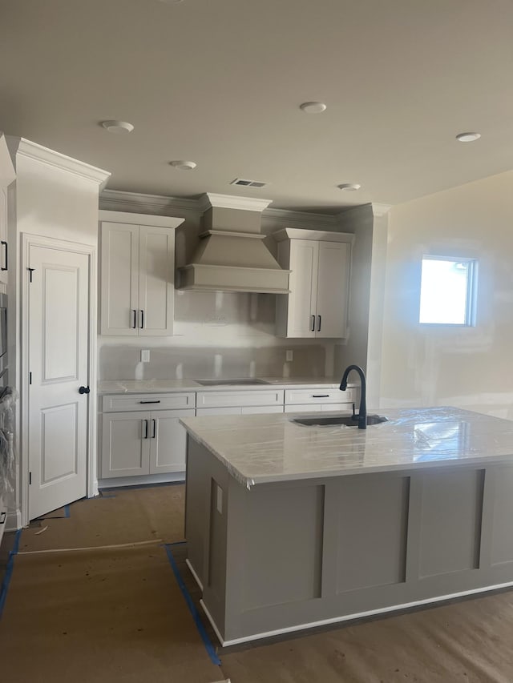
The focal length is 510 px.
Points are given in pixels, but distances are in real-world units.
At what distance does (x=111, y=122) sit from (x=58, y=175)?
93cm

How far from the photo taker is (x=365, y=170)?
3.80 meters

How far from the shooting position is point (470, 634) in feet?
7.94

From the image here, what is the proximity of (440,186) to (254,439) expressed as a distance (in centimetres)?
285

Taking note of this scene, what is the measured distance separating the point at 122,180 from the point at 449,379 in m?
4.01

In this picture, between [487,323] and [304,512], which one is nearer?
[304,512]

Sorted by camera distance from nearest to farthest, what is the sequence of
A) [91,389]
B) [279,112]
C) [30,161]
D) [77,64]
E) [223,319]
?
1. [77,64]
2. [279,112]
3. [30,161]
4. [91,389]
5. [223,319]

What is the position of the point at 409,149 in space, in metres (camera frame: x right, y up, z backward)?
(0.99, 1.24, -3.31)

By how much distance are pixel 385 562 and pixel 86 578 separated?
1639 millimetres

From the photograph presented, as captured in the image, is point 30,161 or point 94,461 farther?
point 94,461

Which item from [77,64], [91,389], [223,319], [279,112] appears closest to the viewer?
[77,64]

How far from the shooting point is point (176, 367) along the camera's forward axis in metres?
5.01

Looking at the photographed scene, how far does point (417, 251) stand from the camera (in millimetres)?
5379

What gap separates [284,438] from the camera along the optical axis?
8.70 feet

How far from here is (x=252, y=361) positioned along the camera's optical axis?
17.4 ft

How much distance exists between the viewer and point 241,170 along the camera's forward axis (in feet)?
12.7

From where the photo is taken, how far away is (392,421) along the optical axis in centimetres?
319

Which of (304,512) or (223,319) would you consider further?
(223,319)

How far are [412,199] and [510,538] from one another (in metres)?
3.09

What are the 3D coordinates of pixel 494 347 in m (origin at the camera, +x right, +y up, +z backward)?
(2.77, -0.07, -5.94)

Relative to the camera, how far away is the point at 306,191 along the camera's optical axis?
4480mm

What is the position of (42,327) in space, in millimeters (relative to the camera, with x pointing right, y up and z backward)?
(-1492, 95, -3576)

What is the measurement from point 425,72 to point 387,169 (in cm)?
149
